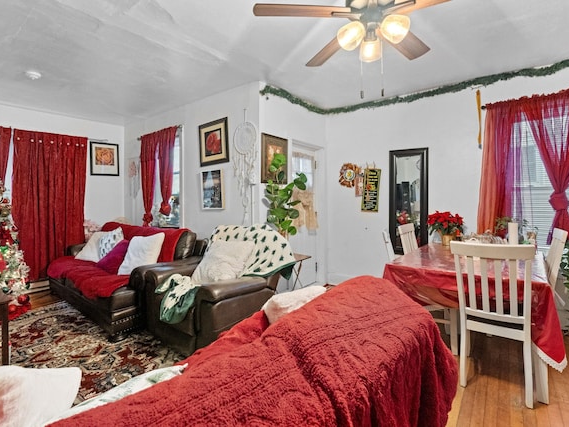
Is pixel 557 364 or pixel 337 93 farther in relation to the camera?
pixel 337 93

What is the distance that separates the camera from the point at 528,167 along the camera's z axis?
3.12 meters

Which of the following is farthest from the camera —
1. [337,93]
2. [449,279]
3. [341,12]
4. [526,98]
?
[337,93]

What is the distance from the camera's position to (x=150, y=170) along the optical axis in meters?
4.49

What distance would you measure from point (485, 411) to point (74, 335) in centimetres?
324

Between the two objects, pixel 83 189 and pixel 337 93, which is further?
pixel 83 189

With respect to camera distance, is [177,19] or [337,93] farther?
[337,93]

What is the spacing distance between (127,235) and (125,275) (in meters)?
1.08

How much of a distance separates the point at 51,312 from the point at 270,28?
144 inches

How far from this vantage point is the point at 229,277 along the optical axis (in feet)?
8.52

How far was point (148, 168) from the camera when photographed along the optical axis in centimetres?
453

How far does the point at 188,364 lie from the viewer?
1009 mm

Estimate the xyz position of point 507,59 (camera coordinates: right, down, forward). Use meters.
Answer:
(2.08, -1.44, 2.93)

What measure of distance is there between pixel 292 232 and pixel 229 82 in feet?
5.91

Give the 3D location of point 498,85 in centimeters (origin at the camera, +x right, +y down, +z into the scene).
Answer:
(222, -133, 326)

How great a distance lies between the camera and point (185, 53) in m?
2.68

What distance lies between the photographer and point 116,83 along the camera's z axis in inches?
130

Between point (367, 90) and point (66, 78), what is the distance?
332cm

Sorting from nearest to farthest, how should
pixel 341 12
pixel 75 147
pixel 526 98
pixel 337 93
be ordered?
pixel 341 12 < pixel 526 98 < pixel 337 93 < pixel 75 147

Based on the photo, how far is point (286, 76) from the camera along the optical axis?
3221 millimetres

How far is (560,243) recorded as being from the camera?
7.43 feet

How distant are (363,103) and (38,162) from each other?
4500mm

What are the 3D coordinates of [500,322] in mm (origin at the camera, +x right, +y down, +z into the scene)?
(1477, 747, 2144)
